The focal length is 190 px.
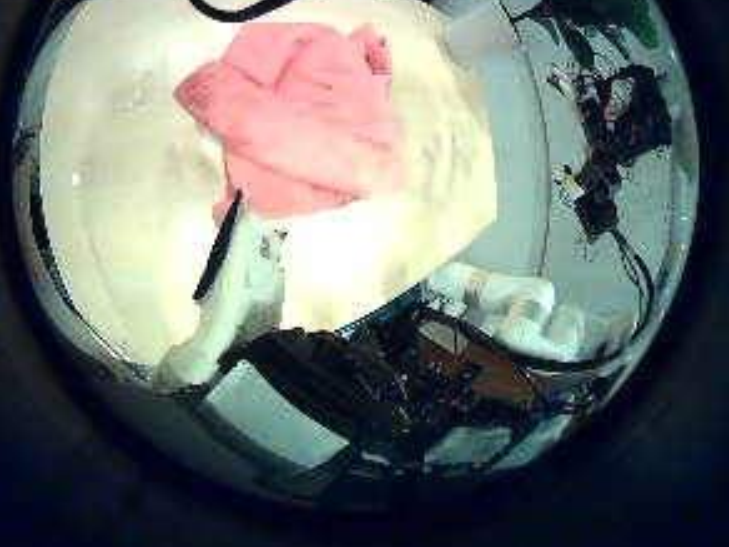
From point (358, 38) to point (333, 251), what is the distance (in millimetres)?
366

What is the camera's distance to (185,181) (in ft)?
0.52

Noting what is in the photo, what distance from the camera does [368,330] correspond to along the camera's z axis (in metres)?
0.50

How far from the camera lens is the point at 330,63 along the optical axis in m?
0.14

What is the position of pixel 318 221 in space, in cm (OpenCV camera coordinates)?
(-6.8, -7.3, 27.2)

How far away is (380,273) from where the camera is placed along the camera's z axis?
383 mm

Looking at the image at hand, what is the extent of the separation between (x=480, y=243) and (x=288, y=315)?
129.9 cm

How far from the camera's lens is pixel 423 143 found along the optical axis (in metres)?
0.32

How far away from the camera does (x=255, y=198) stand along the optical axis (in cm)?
18.2

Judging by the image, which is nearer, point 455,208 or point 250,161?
point 250,161

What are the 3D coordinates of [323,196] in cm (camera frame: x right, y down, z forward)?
(-5.2, -9.3, 22.2)

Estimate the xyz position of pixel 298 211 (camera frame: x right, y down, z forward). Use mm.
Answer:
(-81, -70, 216)

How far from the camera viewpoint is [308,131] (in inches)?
6.37

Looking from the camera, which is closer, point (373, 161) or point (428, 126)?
point (373, 161)

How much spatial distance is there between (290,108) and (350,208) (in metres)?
0.18

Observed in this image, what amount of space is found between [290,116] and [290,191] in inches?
3.47

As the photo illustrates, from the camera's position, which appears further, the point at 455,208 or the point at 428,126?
the point at 455,208

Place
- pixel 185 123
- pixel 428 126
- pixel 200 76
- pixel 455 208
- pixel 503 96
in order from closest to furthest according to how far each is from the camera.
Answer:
pixel 200 76
pixel 185 123
pixel 428 126
pixel 455 208
pixel 503 96

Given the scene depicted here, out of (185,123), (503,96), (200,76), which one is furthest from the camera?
(503,96)

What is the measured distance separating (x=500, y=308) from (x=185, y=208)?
0.57 m

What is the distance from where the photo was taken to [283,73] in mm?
122

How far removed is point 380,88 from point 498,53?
0.45 meters

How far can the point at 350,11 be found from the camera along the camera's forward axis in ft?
0.34
